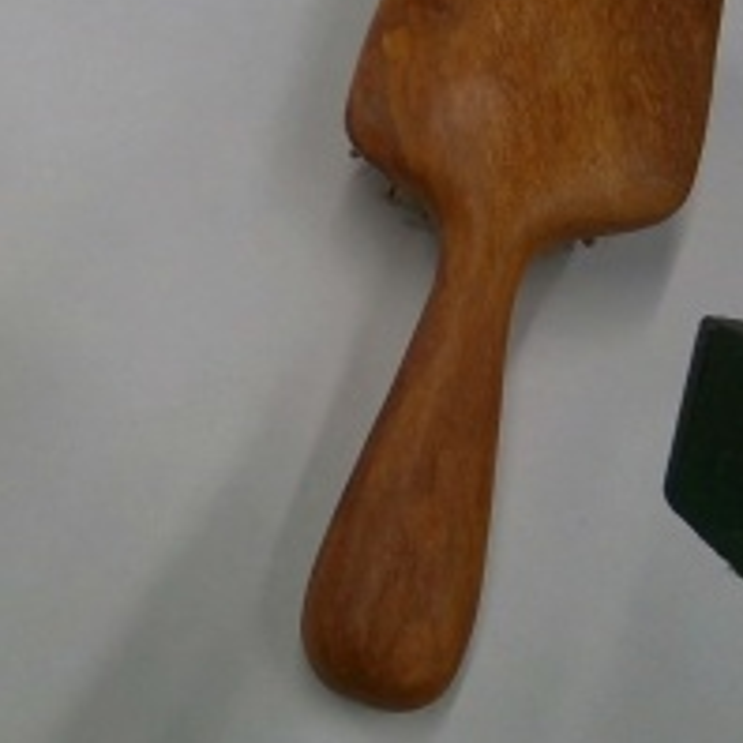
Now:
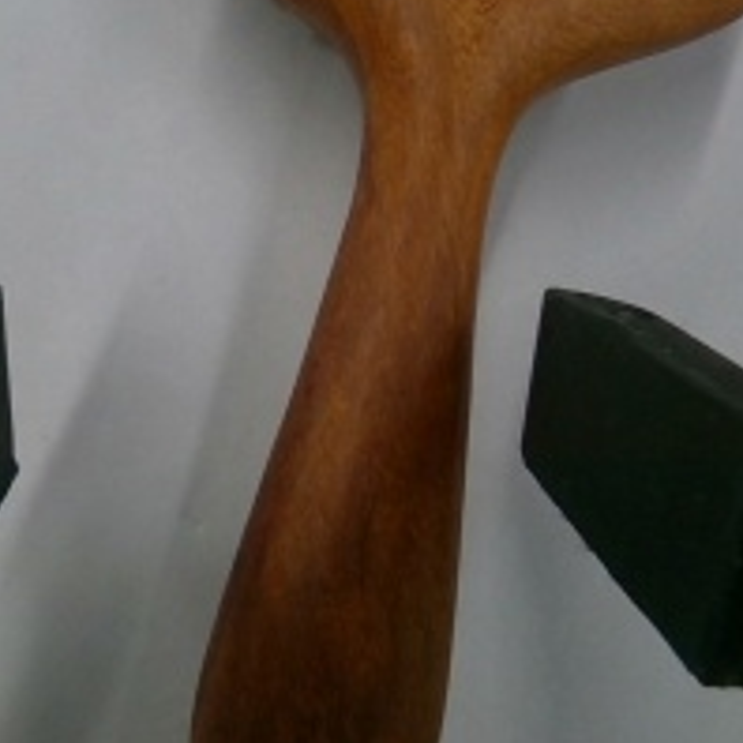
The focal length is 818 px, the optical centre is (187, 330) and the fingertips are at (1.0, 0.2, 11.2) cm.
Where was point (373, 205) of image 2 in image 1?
[445, 287]
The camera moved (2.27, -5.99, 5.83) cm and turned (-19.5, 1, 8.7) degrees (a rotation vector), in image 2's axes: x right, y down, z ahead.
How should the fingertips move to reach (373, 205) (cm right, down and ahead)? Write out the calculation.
Same point in image 1: (445, 287)
Lens distortion: small
Corrected for the turn = (445, 287) rotated by (19.5, -1, -8.7) degrees = (419, -49)
Shift in y = -49 - 205 = -254 px
Pixels from centre = -49 - 330 = -379 px
Depth = (focal length * move down - pixels from centre * move ahead) / shift = (818 * (-5.99) - (-379) * 5.83) / (-254) = (-4899.82 - (-2209.57)) / (-254) = -2690.25 / (-254) = 10.6 cm
Right of the camera = (x - centre x) * depth / focal length = (373 - 187) * 10.6 / 818 = 2.4 cm
Down from the camera = (y - centre y) * depth / focal length = (205 - 330) * 10.6 / 818 = -1.6 cm
From the fingertips = (right, down, depth) - fingertips = (2.4, -1.6, 10.6) - (1.0, 0.2, 11.2) = (1.4, -1.8, -0.6) cm
Between the fingers? no
